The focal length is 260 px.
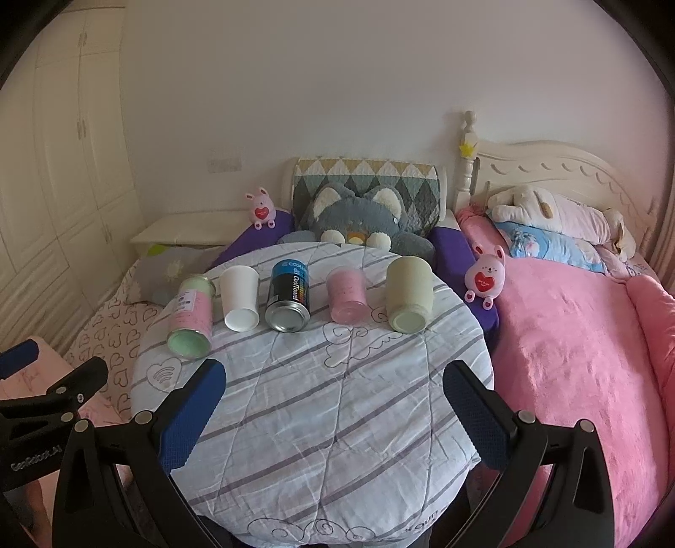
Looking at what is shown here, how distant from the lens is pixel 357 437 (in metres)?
0.24

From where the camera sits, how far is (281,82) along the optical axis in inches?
38.02

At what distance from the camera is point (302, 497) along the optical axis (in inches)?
7.44

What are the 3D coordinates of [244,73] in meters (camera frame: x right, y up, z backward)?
(-0.461, 1.122, -0.946)

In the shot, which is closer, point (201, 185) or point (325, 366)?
point (325, 366)

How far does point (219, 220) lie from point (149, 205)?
2.580 ft

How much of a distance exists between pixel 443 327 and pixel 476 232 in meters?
0.79

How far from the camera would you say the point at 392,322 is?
355mm

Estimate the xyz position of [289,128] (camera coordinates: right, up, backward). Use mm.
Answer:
(-214, 801, -1111)

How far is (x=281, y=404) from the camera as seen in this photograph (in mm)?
277

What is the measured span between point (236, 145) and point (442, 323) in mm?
1379

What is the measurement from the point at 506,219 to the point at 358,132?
0.78 metres

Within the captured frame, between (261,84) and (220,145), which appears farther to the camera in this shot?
(220,145)

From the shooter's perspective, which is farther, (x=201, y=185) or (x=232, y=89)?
(x=201, y=185)

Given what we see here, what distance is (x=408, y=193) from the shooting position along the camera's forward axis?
101.1 cm

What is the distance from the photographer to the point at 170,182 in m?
1.41

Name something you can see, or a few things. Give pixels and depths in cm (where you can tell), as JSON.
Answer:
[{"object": "blue-black can", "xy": [289, 295], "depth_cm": 34.9}, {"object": "grey cat plush", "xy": [358, 215], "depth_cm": 96.0}, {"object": "pink blanket", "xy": [569, 337]}, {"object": "pink cup", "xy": [346, 295], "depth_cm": 35.9}, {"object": "white paper cup", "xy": [240, 295], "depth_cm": 35.6}, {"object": "olive cup", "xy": [410, 295], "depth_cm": 34.4}]

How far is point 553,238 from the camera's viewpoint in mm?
806
